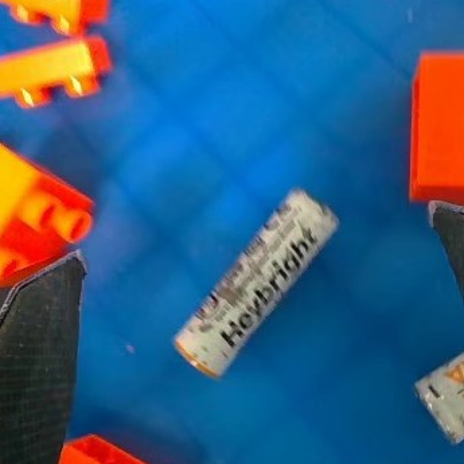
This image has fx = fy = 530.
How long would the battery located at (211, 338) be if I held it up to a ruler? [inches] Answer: 1.9in
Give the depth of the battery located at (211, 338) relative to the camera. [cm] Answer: 12.4cm
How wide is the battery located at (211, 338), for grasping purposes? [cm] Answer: 1.4cm
